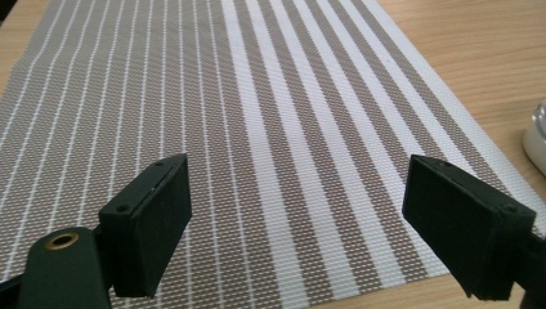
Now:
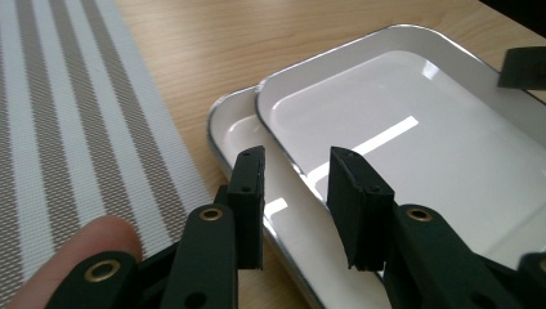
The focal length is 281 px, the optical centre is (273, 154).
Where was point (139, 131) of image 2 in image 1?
[447, 122]
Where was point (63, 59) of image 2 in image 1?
[359, 49]
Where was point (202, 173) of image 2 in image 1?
[520, 171]
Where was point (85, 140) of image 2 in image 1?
[405, 122]
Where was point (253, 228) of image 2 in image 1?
on the gripper
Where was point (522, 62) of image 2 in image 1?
moved
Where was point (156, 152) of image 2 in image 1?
[469, 143]
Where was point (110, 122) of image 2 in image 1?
[418, 109]
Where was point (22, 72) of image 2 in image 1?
[334, 57]
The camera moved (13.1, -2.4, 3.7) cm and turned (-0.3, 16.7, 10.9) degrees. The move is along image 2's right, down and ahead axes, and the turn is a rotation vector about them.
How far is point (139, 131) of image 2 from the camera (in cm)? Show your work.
Match in image 1: (447, 122)
Lens distortion: small
With the camera's turn undone = (447, 122) rotated by (0.3, -16.7, -10.9) degrees = (341, 103)
Parallax in x = 341 - 139 = 202 px
Pixels from centre = 341 - 273 = 68 px
Depth = (focal length * move right - pixels from centre * move ahead) / parallax = (281 * 13.1 - 68 * 3.7) / 202 = (3681.1 - 251.6) / 202 = 3429.5 / 202 = 17.0 cm
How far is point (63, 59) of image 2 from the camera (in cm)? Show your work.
Match in image 1: (359, 49)
Lens distortion: small
With the camera's turn undone = (359, 49) rotated by (0.3, -16.7, -10.9) degrees = (255, 45)
Parallax in x = 255 - 63 = 192 px
Pixels from centre = 255 - 273 = -18 px
Depth = (focal length * move right - pixels from centre * move ahead) / parallax = (281 * 13.1 - (-18) * 3.7) / 192 = (3681.1 - (-66.6)) / 192 = 3747.7 / 192 = 19.5 cm
